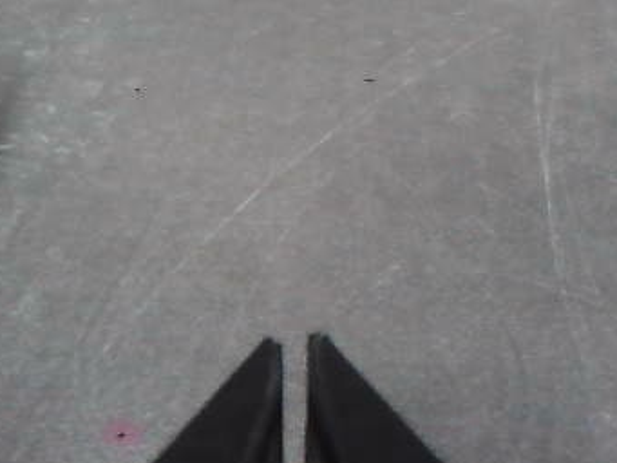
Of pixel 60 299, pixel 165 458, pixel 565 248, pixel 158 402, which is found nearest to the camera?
pixel 165 458

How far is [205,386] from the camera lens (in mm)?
268

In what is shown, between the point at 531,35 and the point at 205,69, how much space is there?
20.9 centimetres

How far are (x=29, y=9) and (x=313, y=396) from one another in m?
0.44

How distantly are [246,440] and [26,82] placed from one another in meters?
0.36

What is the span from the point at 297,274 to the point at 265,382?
207 mm

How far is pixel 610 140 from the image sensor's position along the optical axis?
16.09 inches

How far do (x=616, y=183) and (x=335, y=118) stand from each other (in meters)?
0.14

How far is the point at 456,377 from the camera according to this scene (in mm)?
279

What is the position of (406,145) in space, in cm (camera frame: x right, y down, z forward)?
(4.7, -4.1, 39.1)

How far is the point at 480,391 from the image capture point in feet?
0.90

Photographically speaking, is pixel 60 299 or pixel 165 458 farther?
pixel 60 299

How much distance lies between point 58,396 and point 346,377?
17.6cm

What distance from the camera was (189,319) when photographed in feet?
0.95

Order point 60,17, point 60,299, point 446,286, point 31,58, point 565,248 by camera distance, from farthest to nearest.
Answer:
point 60,17 > point 31,58 > point 565,248 > point 446,286 > point 60,299

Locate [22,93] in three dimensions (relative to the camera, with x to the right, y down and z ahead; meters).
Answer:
(-0.143, -0.069, 0.402)

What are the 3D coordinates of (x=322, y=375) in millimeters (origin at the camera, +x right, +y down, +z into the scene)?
(2, 19, 108)

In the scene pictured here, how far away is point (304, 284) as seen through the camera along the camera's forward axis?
309 mm

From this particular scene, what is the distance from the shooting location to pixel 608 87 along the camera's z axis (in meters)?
0.45

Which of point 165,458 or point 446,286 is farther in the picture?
point 446,286

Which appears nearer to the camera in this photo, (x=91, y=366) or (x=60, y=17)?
(x=91, y=366)

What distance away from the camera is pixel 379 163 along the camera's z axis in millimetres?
377

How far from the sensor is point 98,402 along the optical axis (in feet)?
0.85
